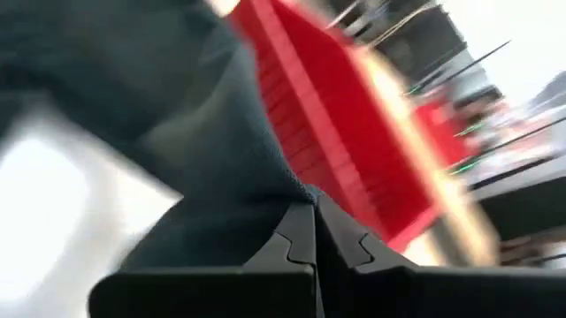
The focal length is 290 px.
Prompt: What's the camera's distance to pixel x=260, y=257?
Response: 6.2 cm.

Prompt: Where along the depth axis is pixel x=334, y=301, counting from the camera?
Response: 7.4 cm.

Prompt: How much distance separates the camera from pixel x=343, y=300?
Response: 6.7 cm.

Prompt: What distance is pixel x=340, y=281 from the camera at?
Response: 6.8 cm.

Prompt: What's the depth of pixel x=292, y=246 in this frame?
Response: 6.7 cm.

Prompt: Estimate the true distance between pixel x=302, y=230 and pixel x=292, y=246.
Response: 0.9 cm.

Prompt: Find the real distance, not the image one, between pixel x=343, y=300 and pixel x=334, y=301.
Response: 0.8 cm.

